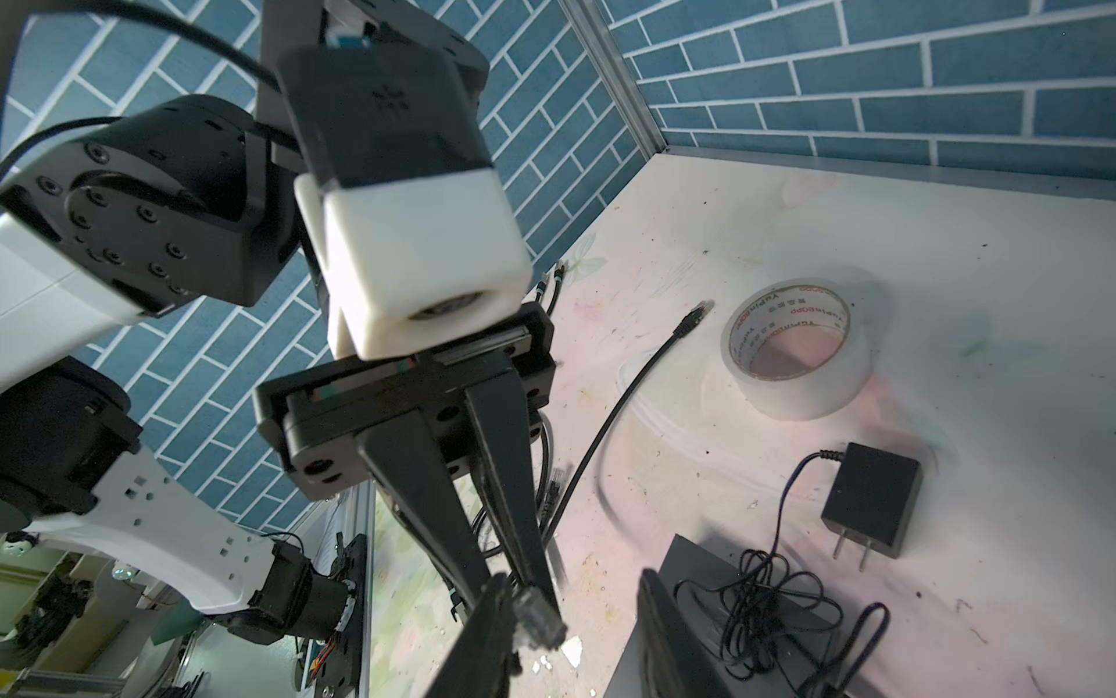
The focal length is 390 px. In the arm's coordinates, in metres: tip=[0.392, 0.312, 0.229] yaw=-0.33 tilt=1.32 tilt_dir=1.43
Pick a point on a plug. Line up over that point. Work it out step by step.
Plug: at (541, 623)
Spot straight below the gripper: below the image
Offset right in the image ≈ -0.011 m
Offset up in the image ≈ -0.004 m
Image right, in the arm's axes = (cos(yaw), sin(yaw)) = (cos(-0.33), sin(-0.33)) = (0.946, -0.324)
Image up, in the arm's axes = (-sin(yaw), cos(yaw)) = (0.324, 0.946)
Move = offset right * image right + offset up * image up = -0.011 * (0.946, -0.324) + (-0.004) * (0.324, 0.946) = (-0.012, 0.000) m
New position = tip + move = (0.392, 0.312) + (-0.012, 0.000) = (0.380, 0.312) m
Distance to move = sqrt((-0.012)^2 + 0.000^2) = 0.012 m
Lined up already (within 0.02 m)? 0.012 < 0.02, so yes
